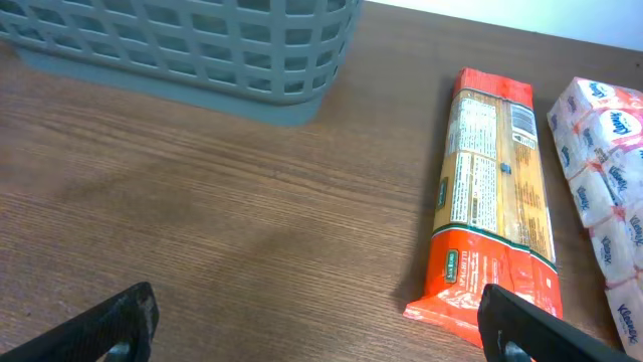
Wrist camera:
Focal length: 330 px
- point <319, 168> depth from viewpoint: 11.4 inches
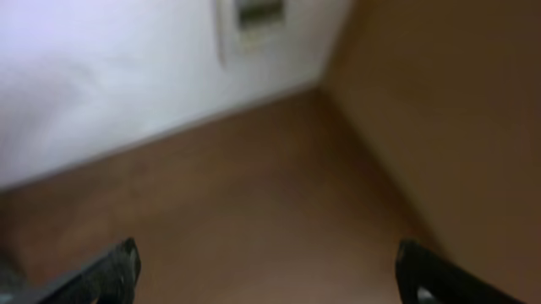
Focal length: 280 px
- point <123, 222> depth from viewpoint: 17.5 inches
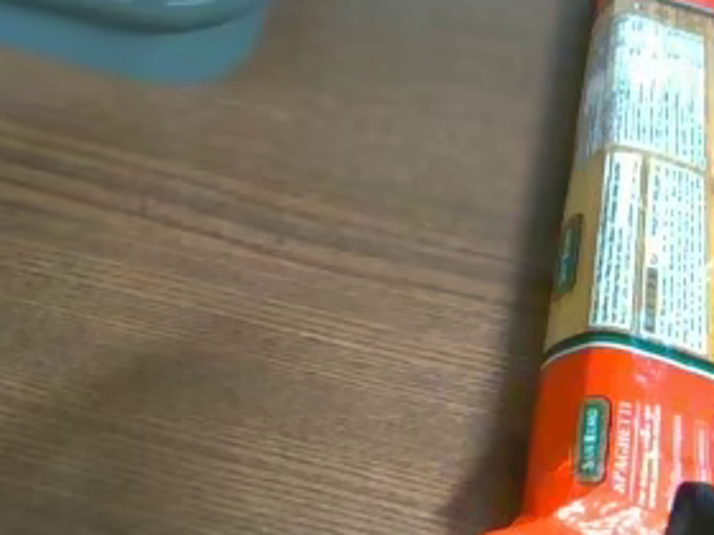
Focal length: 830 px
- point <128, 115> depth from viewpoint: 11.7 inches
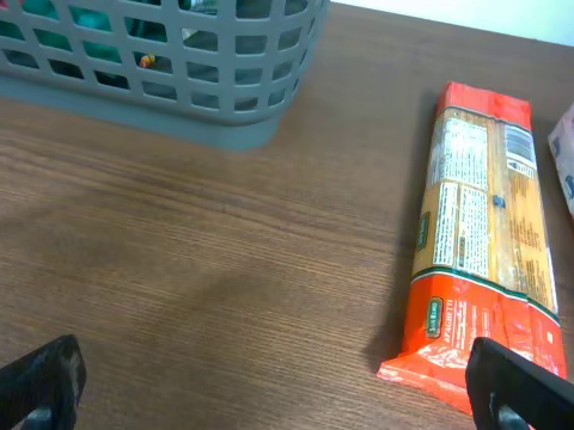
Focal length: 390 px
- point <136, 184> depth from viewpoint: 11.2 inches
